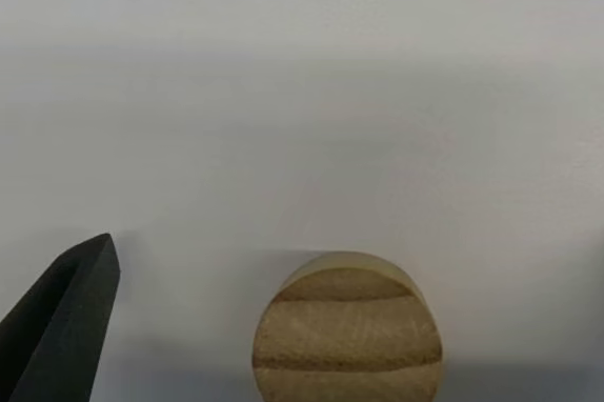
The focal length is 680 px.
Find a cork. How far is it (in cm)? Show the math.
Position in the image: (347, 350)
Endpoints: (253, 350), (443, 350)
Apparent span = 443 − 253 = 190 px
True span ≈ 3.1 cm
Depth = focal length × true span ÷ apparent span = 680 × 3.1 ÷ 190 = 11.1 cm
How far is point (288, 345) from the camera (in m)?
0.113
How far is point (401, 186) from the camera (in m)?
0.127
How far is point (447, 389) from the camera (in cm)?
13.5
